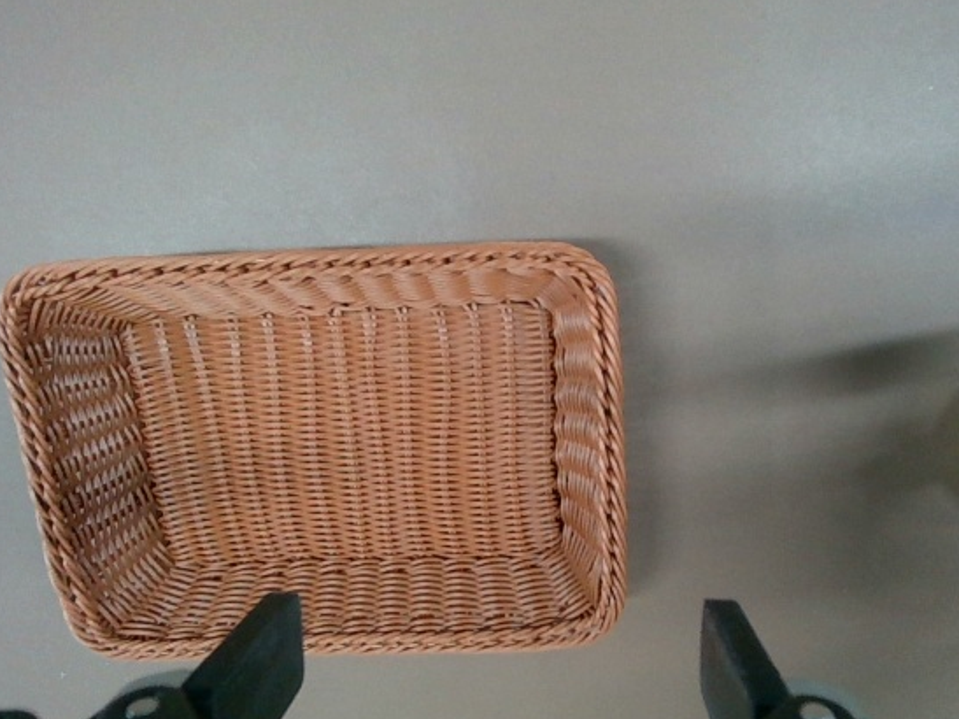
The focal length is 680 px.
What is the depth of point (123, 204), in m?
0.42
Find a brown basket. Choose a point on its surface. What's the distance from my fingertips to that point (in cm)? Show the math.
Where the fingertips would meet: pixel (502, 636), depth ≈ 16.4 cm
Brown basket: pixel (370, 432), depth ≈ 44.7 cm
Forward = object depth − fingertip depth = 44.7 − 16.4 = 28.3 cm
Right of the fingertips ≈ -10.4 cm
Down from the fingertips ≈ -2.7 cm
Distance = √(forward² + right² + down²) = √(28.3² + (-10.4)² + (-2.7)²) = 30.3 cm
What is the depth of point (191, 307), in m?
0.41
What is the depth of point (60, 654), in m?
0.49
